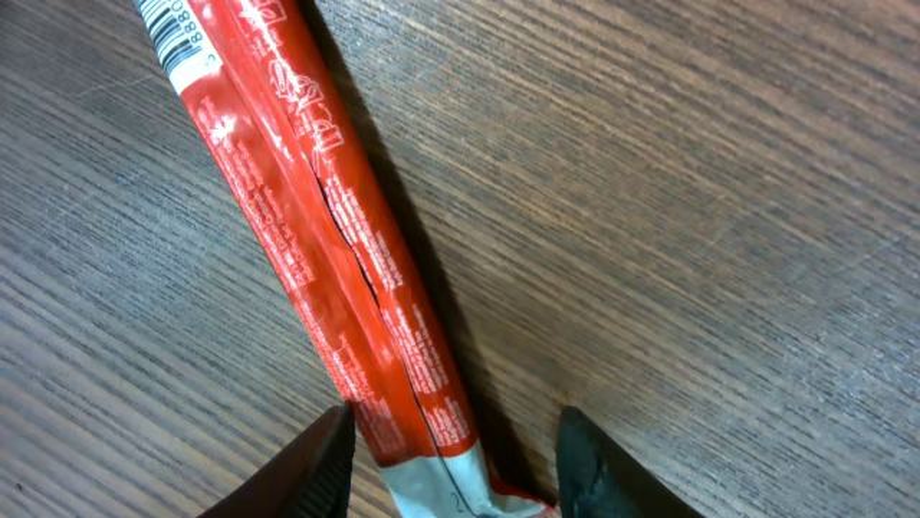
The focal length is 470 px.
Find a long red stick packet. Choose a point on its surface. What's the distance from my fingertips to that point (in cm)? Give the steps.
Where the fingertips would meet: at (454, 429), depth: about 9.5 cm
Long red stick packet: at (237, 55), depth: about 8.3 cm
Forward = object depth - fingertip depth = 8.3 - 9.5 = -1.2 cm
Right of the fingertips: about -3.9 cm
Down from the fingertips: about -7.1 cm
Total distance = sqrt(forward^2 + right^2 + down^2) = sqrt((-1.2)^2 + (-3.9)^2 + (-7.1)^2) = 8.2 cm
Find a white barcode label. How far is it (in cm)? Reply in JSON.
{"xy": [190, 59], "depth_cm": 8.5}
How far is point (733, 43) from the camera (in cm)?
7.3
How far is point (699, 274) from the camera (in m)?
0.083
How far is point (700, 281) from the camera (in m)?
0.083
